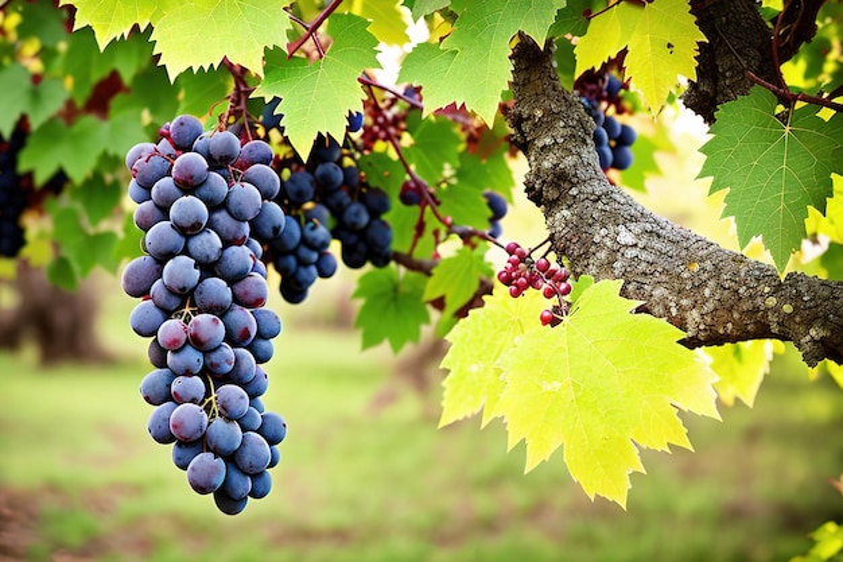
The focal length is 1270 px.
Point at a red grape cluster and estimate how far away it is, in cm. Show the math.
Position in the image: (537, 281)
Endpoints: (507, 252), (567, 310)
Size in the image = √((567 - 507)² + (310 - 252)²) = 83 px
Physical size ≈ 4.5 cm
Distance = focal length · physical size / size in the image = 1270 · 4.5 / 83 = 68.9 cm
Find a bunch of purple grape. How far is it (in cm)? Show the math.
Position in the image: (206, 305)
Endpoints: (190, 116), (225, 512)
Size in the image = √((225 - 190)² + (512 - 116)²) = 398 px
Physical size ≈ 19.5 cm
Distance = focal length · physical size / size in the image = 1270 · 19.5 / 398 = 62.2 cm
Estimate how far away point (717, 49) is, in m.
0.716
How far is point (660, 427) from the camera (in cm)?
62.3
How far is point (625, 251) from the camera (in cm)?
67.3
